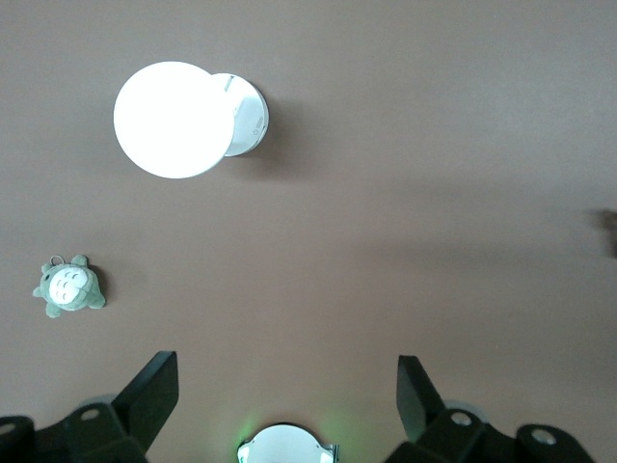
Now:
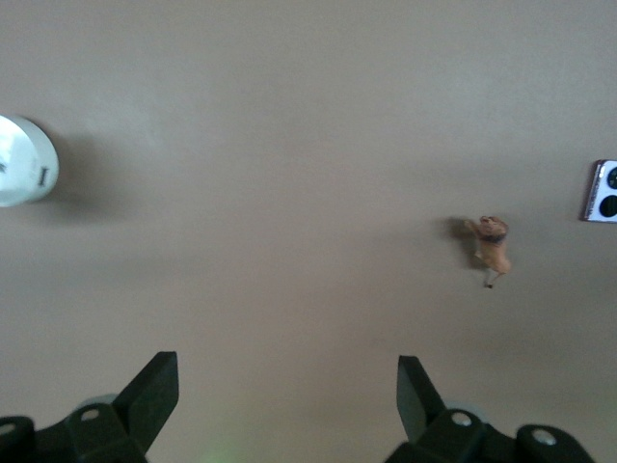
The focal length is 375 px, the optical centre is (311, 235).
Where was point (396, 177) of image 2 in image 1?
[564, 168]
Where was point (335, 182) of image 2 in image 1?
[509, 167]
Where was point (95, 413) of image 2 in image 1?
on the gripper
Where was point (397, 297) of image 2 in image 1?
[542, 276]
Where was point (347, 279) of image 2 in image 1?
[501, 255]
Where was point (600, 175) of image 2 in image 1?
out of view
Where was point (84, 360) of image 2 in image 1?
[251, 303]
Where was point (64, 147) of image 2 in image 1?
[276, 110]
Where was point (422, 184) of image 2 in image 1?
[586, 177]
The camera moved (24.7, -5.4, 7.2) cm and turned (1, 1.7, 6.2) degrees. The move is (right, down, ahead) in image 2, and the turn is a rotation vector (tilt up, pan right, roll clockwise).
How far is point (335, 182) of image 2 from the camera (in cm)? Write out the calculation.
In image 1: (509, 167)
Lens distortion: small
With the camera's turn undone = (509, 167) rotated by (-1, -1.7, -6.2) degrees = (486, 155)
Disparity in x = 486 - 335 = 151 px
Pixels from centre = 486 - 311 = 175 px
Depth = (focal length × move right - pixels from centre × move ahead) / disparity = (375 × 24.7 - 175 × 7.2) / 151 = (9262.5 - 1260) / 151 = 8002.5 / 151 = 53.0 cm
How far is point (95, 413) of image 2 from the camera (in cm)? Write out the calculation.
In image 1: it moves with the camera, so can't triangulate
Estimated depth ≈ 10.7 cm
